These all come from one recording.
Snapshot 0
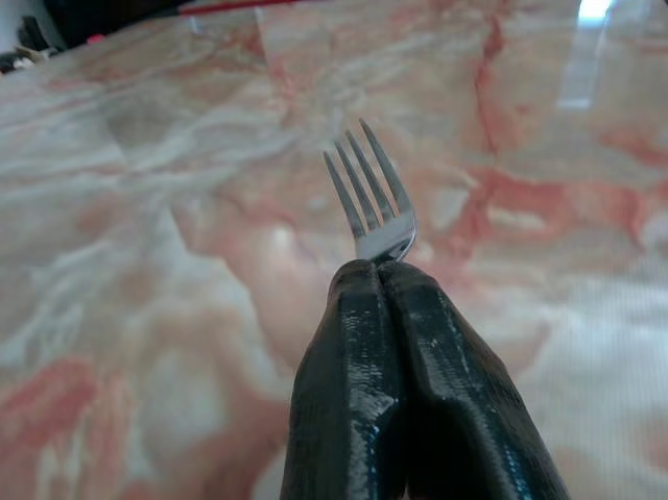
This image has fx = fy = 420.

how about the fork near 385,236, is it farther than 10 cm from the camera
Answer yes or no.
yes
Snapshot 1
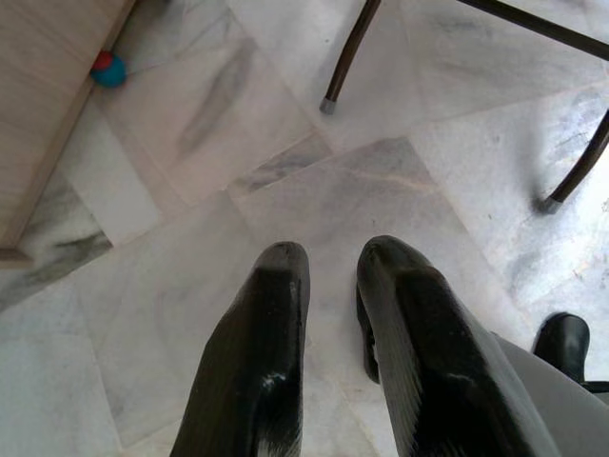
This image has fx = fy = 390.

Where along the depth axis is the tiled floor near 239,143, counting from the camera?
71.7 cm
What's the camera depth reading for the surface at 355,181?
68.7 cm
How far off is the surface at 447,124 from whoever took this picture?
68.3 cm
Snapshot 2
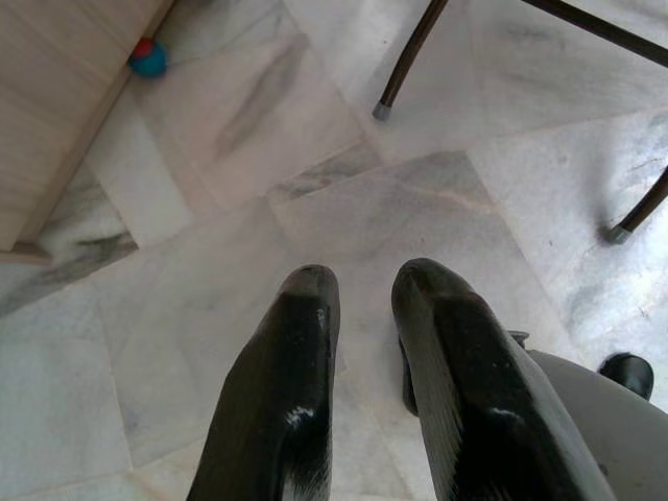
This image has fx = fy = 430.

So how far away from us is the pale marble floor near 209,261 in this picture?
71.7 cm
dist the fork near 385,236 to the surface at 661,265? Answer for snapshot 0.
10.3 cm
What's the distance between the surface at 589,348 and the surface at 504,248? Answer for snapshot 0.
5.3 cm
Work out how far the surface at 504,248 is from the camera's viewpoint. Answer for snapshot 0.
17.6 cm
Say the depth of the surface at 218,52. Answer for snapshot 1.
74.2 cm
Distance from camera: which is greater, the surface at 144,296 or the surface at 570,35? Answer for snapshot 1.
the surface at 144,296
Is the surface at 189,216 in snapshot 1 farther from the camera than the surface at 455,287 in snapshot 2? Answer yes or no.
yes
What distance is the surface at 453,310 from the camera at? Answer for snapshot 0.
7.3 cm
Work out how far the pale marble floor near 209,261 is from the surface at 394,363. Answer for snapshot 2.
34.7 cm
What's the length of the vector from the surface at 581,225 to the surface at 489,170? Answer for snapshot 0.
5.9 cm
